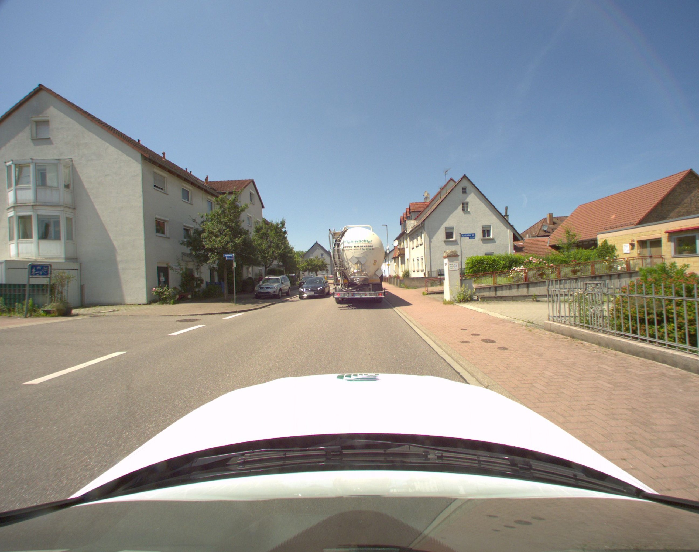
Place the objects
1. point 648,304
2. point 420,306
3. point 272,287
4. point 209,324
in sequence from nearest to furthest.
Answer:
point 648,304 → point 209,324 → point 420,306 → point 272,287

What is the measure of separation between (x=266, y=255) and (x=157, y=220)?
8.18m

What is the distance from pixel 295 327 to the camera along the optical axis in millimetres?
7795

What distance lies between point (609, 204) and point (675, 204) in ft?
20.9

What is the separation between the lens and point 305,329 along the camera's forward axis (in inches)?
291

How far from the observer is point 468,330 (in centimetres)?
661

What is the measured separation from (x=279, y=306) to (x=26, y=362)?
9590 mm

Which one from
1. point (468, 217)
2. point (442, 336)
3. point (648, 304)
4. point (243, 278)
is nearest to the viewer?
point (648, 304)

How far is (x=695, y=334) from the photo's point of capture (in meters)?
3.82

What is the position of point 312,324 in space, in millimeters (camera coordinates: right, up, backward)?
(-1328, -1565, -8282)

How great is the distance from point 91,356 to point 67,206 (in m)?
14.3

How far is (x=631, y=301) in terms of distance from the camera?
4.33 meters

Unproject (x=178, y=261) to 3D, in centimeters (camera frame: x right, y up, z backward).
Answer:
(-1146, 81, -1706)

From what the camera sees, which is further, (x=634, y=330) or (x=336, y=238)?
(x=336, y=238)

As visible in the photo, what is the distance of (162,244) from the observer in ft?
52.1

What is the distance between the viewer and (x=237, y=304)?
47.7 ft

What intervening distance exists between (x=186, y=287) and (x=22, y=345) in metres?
11.8

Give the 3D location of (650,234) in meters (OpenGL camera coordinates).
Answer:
(19.12, 2.54, -16.91)

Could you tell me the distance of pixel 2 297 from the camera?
10972 mm

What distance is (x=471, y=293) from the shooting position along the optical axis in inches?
660

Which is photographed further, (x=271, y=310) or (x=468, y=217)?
(x=468, y=217)

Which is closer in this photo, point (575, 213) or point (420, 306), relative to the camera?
point (420, 306)

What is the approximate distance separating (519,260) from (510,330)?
19231mm
